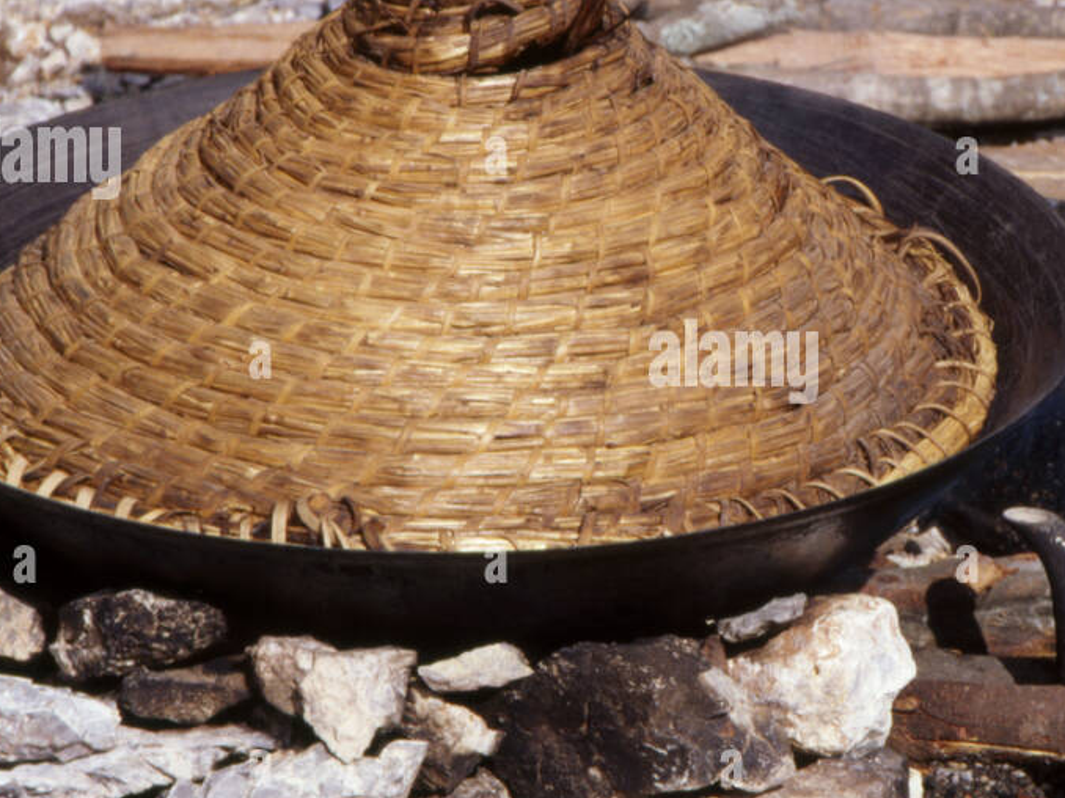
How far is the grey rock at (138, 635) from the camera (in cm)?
295.5
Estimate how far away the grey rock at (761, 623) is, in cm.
314.5
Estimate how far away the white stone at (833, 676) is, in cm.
314.8
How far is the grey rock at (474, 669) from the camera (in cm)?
295.9
